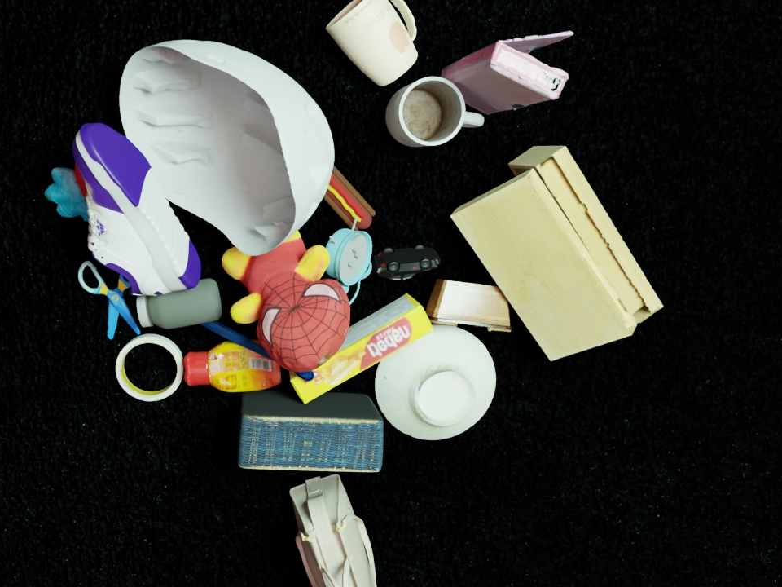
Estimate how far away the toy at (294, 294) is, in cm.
96.3
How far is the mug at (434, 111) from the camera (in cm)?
97.0
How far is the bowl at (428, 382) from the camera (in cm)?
105.4
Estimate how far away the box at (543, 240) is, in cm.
98.2
